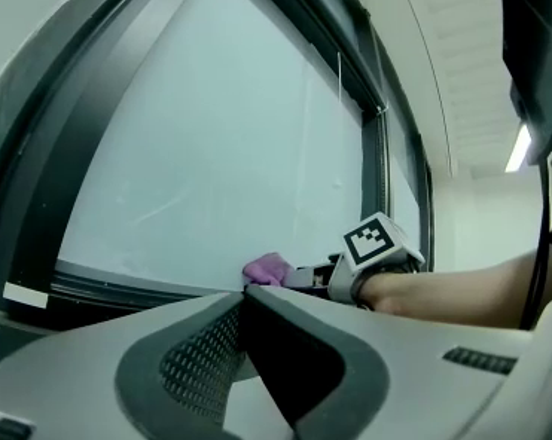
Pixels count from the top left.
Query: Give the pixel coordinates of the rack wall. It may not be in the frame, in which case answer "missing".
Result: missing
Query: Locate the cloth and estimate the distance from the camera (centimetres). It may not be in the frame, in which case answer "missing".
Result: 267,268, 37.0 centimeters
